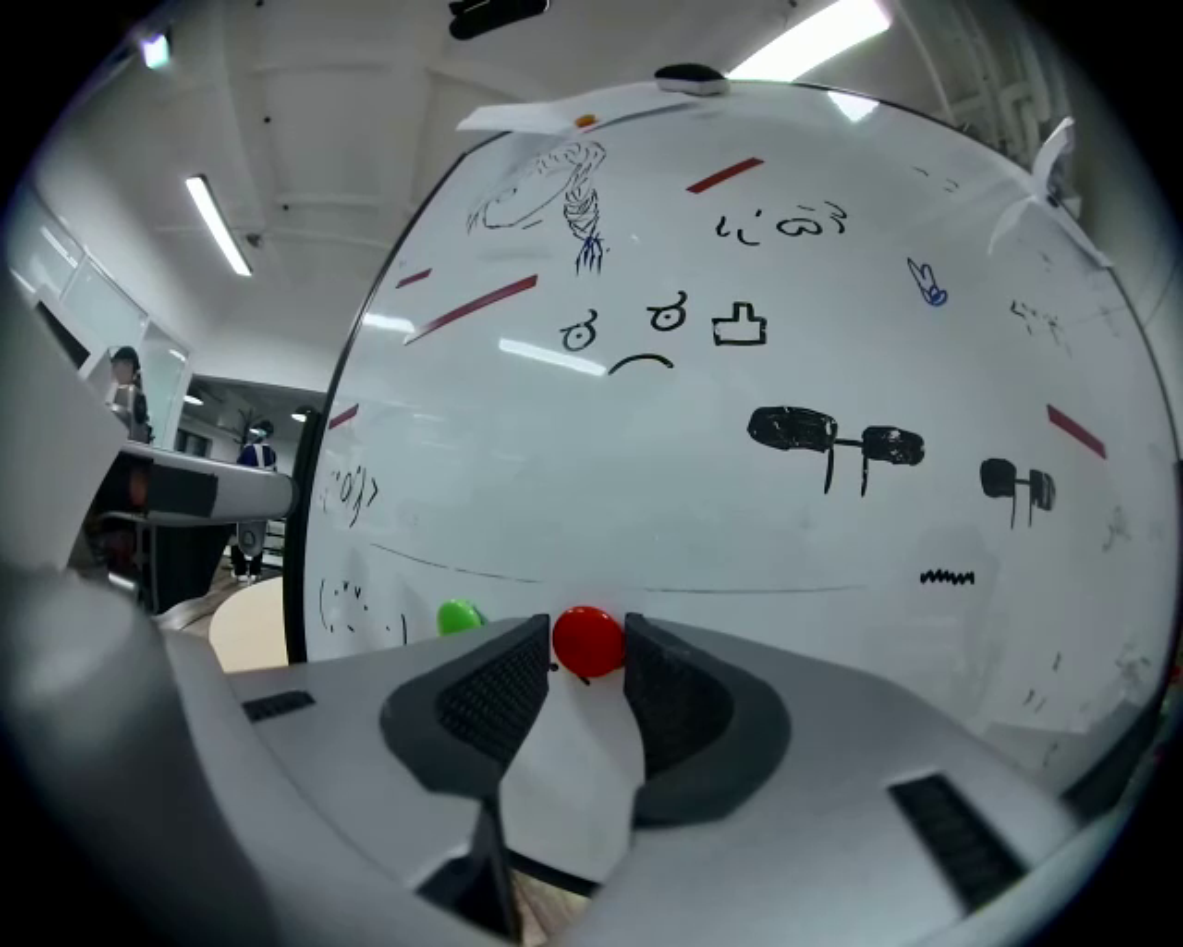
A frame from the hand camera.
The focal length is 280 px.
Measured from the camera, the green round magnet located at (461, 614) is 0.121 m away.
